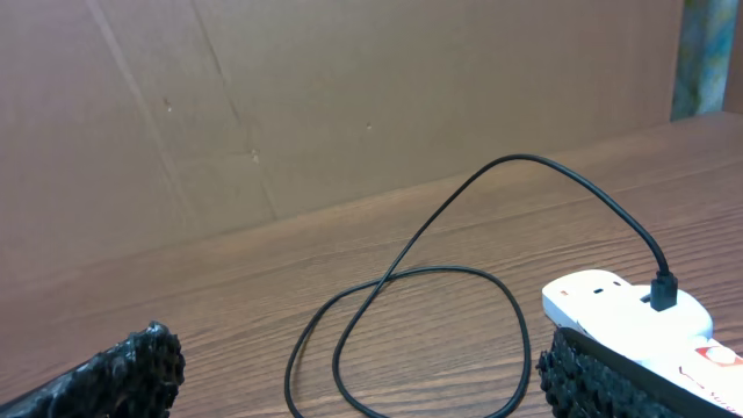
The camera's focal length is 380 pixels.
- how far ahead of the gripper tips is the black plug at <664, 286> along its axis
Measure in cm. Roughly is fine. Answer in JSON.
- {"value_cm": 11}
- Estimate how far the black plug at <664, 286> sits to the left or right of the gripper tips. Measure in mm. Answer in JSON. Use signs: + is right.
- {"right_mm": 178}
